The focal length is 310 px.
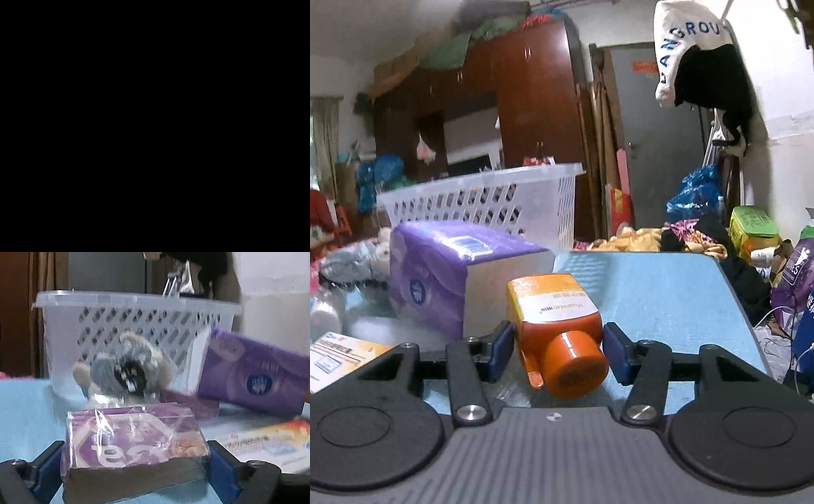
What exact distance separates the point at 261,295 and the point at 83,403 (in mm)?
1188

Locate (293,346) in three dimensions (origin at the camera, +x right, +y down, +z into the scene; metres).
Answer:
(0.555, -0.125, 1.162)

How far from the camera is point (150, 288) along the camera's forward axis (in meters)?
3.018

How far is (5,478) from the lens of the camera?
0.084 m

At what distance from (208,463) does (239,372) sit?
0.182m

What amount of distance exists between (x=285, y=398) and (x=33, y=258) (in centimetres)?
271.2

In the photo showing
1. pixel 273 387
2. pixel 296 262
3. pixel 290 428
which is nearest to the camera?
pixel 290 428

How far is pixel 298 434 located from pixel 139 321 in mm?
230

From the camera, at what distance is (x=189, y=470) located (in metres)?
0.130

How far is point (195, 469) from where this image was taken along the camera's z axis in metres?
0.130

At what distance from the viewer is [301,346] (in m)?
1.120

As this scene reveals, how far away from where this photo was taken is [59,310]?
1.133 ft

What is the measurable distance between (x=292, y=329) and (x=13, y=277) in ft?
6.920

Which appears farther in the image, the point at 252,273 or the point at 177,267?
the point at 177,267

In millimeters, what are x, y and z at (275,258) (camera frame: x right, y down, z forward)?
(528, -515, 1215)

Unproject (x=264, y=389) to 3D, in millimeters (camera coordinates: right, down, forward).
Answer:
(109, 12, 297)

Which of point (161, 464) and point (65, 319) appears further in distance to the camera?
point (65, 319)

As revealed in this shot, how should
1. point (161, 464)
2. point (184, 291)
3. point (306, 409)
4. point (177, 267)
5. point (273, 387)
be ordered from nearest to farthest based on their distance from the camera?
1. point (161, 464)
2. point (273, 387)
3. point (306, 409)
4. point (184, 291)
5. point (177, 267)

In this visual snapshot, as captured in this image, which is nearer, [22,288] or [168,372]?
[168,372]

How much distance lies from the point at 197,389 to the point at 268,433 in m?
0.086

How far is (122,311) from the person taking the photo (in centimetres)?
36.6

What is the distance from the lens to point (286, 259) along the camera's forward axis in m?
1.146

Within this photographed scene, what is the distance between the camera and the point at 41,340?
2637 mm
